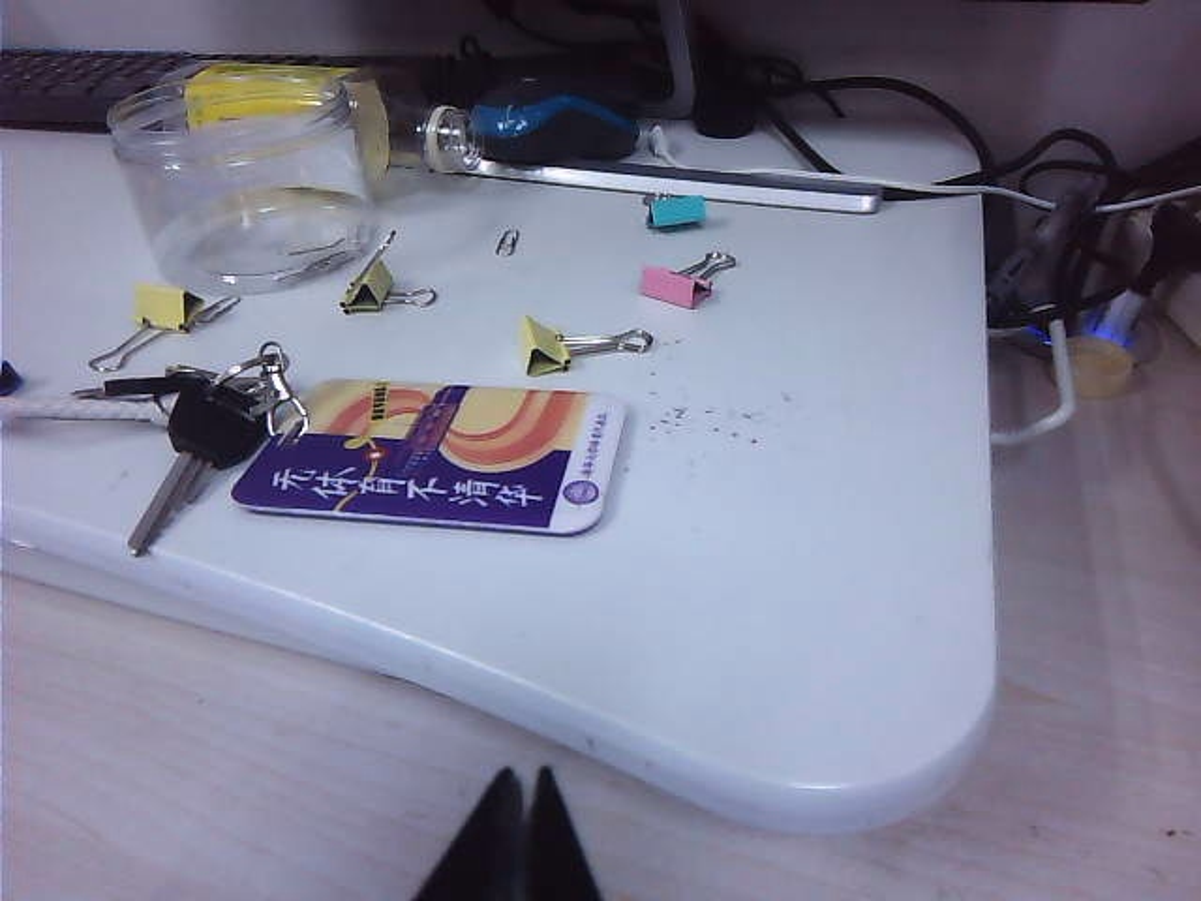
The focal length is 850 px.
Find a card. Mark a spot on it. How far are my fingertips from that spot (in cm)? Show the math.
Where the fingertips would meet: pixel (531, 780), depth ≈ 9.6 cm
Card: pixel (430, 481), depth ≈ 25.3 cm
Forward = object depth - fingertip depth = 25.3 - 9.6 = 15.7 cm
Right of the fingertips ≈ -4.5 cm
Down from the fingertips ≈ -2.7 cm
Distance = √(forward² + right² + down²) = √(15.7² + (-4.5)² + (-2.7)²) = 16.6 cm
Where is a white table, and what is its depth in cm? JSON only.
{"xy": [807, 564], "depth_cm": 22.7}
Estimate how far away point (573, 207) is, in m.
0.437
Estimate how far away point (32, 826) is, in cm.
23.7
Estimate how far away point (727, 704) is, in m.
0.193
